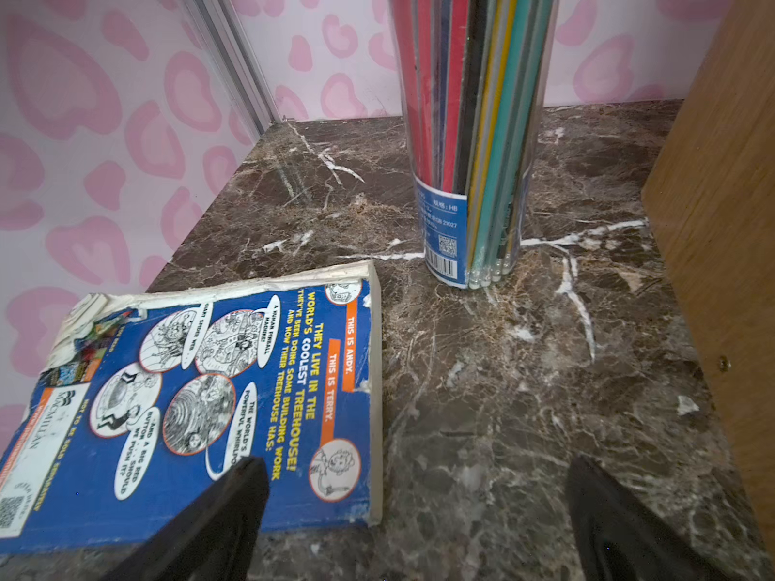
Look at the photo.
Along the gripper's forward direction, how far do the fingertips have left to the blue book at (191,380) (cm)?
Still 7.4 centimeters.

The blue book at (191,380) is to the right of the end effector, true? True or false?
False

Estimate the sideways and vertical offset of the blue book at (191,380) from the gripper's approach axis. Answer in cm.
You'd move 12.1 centimeters left and 3.2 centimeters down.

